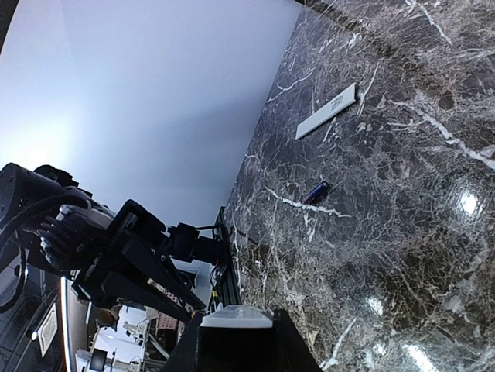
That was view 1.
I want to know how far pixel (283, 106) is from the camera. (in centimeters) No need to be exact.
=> I'd say 55 centimeters.
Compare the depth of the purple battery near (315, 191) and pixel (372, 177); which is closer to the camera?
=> Pixel (372, 177) is in front.
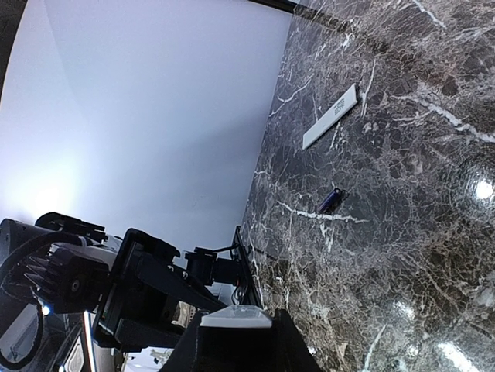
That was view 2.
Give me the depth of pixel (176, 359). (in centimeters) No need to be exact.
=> 6 centimeters, roughly.
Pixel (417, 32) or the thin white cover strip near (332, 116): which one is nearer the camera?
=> Pixel (417, 32), by the look of it.
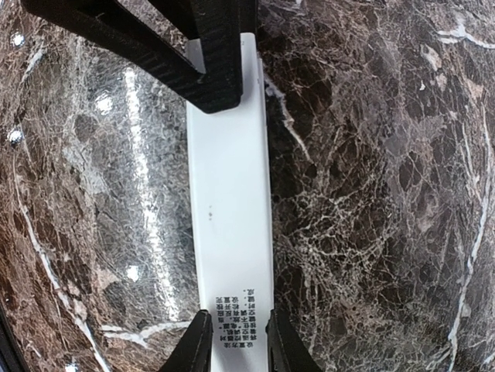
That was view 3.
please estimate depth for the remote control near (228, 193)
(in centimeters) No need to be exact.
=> About 10 centimeters from the camera.
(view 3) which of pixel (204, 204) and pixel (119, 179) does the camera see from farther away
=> That's pixel (119, 179).
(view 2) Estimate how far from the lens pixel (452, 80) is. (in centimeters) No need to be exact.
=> The camera is 14 centimeters from pixel (452, 80).
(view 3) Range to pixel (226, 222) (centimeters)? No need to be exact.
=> Depth: 10 centimeters.
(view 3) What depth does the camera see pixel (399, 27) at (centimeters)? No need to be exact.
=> Looks like 11 centimeters.
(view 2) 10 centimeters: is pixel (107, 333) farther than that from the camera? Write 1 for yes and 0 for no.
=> 1
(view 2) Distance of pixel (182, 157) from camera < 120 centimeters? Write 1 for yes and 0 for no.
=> 1
